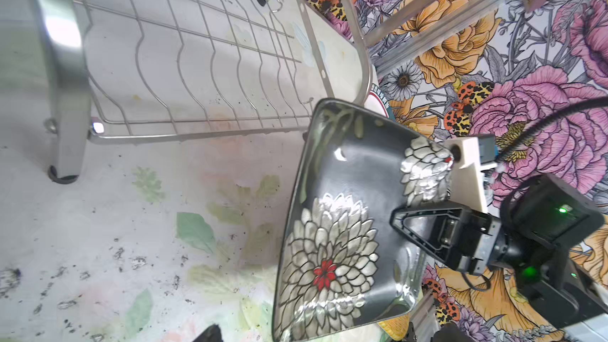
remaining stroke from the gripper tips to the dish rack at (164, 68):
23.6 centimeters
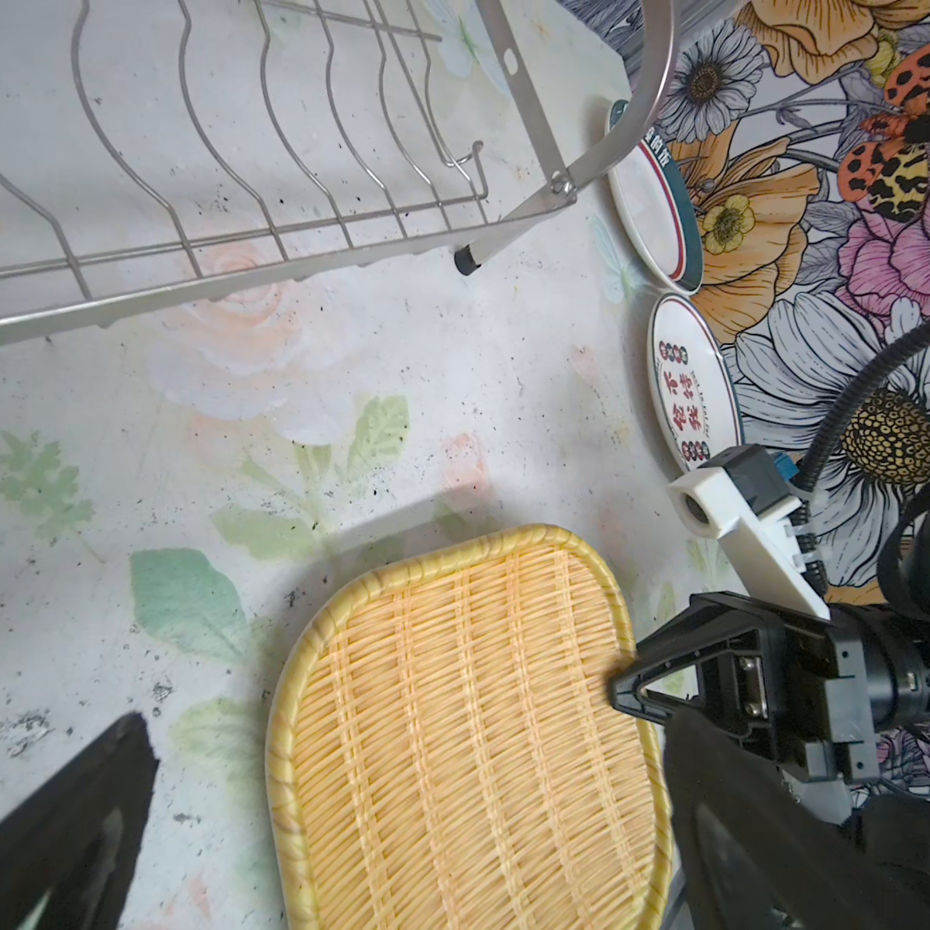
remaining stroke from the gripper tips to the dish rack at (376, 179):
26.8 centimeters
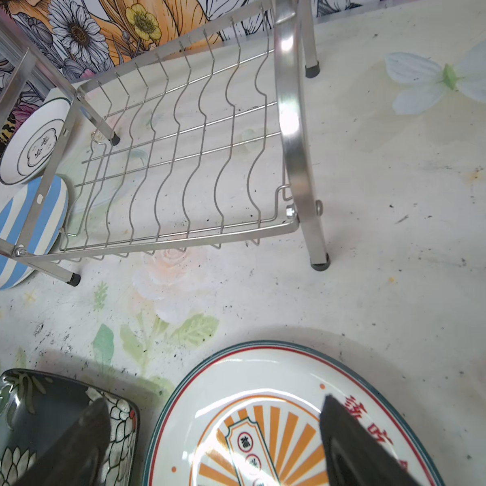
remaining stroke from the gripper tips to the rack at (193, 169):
29.3 centimeters
